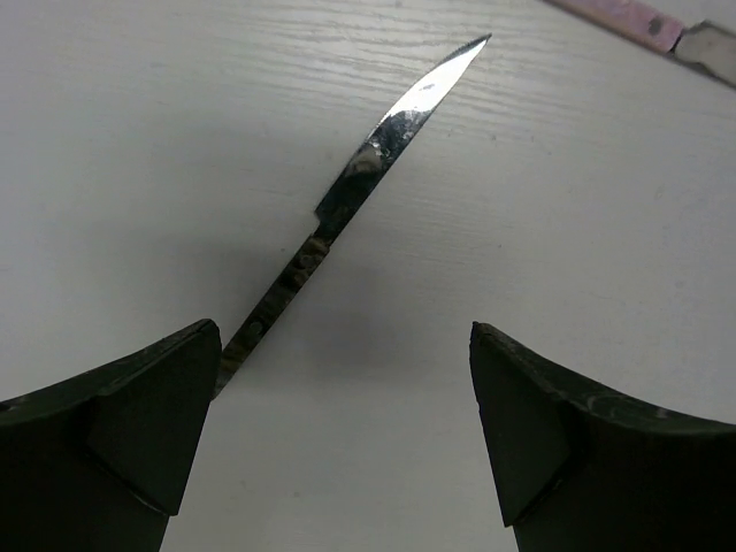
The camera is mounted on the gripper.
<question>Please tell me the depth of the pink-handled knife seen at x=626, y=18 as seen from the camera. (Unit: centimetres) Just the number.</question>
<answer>19.1</answer>
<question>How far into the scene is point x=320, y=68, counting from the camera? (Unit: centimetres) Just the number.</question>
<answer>19.7</answer>
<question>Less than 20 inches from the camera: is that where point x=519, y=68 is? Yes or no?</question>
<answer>Yes</answer>
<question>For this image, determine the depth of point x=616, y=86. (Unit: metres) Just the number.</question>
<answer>0.202</answer>
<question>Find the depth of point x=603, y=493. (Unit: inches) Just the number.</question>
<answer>2.7</answer>
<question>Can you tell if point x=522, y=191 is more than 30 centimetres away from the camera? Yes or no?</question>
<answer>No</answer>
